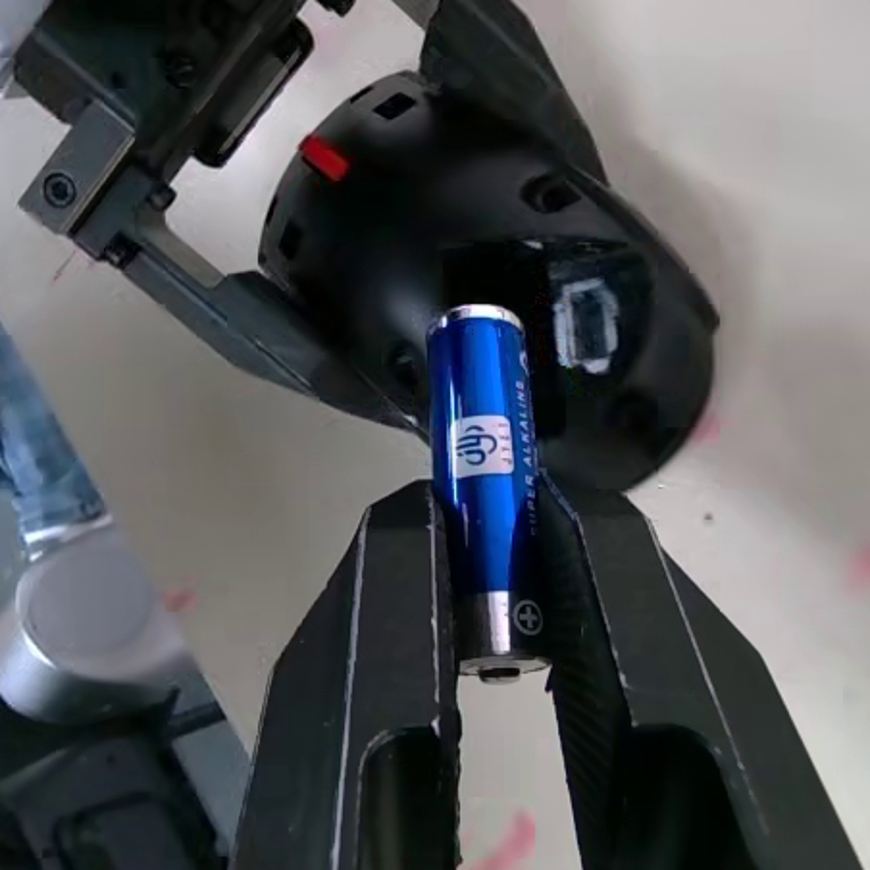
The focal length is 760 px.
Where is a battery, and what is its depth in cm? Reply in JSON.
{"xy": [482, 434], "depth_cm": 9.6}
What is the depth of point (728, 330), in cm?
14.7
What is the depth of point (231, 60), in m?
0.132
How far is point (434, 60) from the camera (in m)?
0.147
